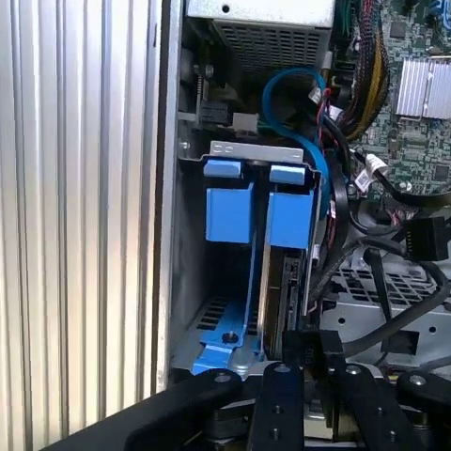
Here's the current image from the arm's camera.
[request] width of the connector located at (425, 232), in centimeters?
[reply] About 1.3 centimeters, judging by the image.
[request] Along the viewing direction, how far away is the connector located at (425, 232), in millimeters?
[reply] 118 millimeters or so.
